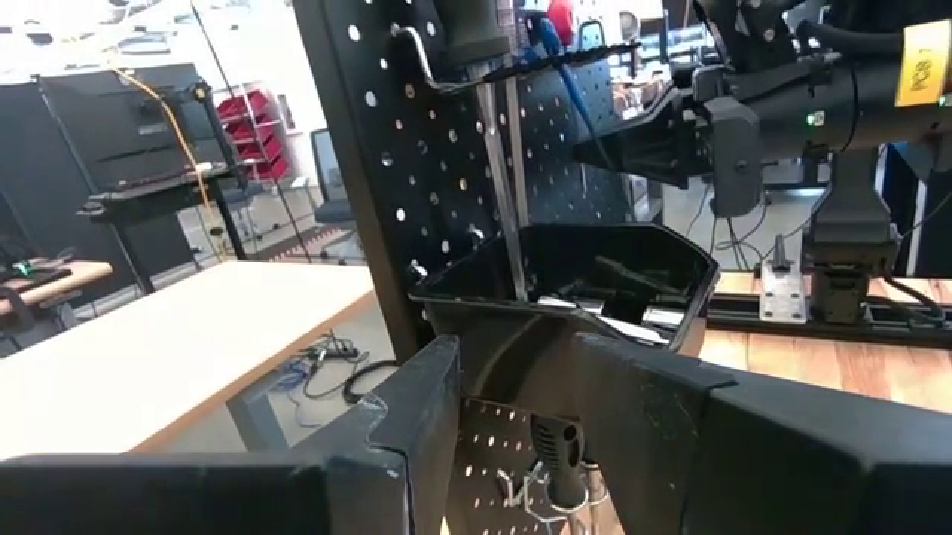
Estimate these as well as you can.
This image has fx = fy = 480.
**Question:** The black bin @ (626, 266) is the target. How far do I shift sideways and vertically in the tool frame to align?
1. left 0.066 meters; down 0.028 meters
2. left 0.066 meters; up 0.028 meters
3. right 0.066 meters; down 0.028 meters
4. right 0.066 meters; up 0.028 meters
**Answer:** 3

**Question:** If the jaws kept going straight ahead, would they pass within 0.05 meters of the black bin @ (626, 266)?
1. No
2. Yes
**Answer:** 1

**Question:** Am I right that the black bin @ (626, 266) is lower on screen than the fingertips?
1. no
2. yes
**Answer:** 1

